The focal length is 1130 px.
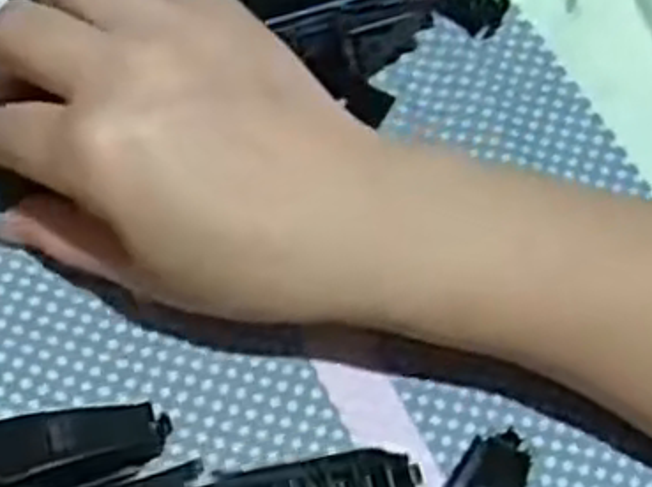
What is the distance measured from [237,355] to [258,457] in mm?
31

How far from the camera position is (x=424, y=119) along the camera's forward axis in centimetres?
36.7

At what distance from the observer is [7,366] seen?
1.057ft

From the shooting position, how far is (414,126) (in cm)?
36.6

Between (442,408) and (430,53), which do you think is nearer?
(442,408)

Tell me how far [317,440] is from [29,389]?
8.4cm

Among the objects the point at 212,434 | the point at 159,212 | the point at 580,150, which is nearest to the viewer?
the point at 159,212

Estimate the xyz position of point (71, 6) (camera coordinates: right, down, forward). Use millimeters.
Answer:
(-65, -60, 289)

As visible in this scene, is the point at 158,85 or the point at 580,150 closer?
the point at 158,85

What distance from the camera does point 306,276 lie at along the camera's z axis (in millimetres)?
281

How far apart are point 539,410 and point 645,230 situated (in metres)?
0.065

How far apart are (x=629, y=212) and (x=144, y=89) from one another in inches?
5.12

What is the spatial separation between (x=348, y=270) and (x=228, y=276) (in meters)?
0.030

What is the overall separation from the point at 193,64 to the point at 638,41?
0.566 ft

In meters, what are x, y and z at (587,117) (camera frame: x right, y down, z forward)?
(0.085, -0.041, 0.373)

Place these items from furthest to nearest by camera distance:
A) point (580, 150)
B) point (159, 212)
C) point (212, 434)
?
point (580, 150)
point (212, 434)
point (159, 212)

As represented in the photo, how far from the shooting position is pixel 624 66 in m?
0.382

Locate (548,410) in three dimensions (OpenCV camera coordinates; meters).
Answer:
(0.066, 0.049, 0.334)

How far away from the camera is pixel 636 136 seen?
14.66 inches

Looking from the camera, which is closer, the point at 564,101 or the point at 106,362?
the point at 106,362

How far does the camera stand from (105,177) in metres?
0.272

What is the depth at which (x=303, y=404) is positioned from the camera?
1.064ft

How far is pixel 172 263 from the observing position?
28.1cm
